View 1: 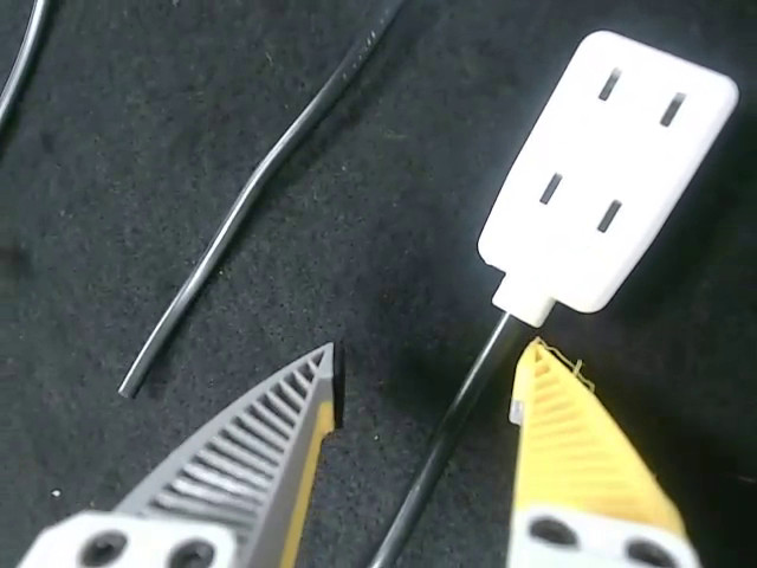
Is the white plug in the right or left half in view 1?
right
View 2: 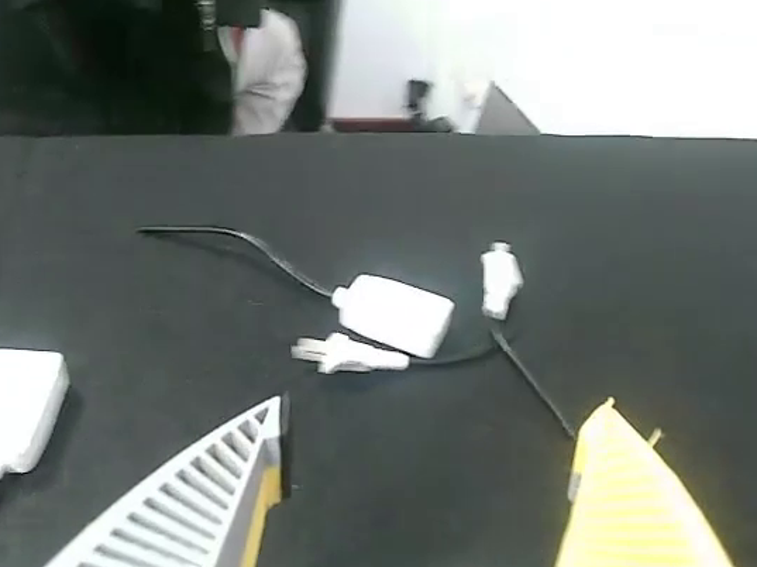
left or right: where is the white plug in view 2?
right
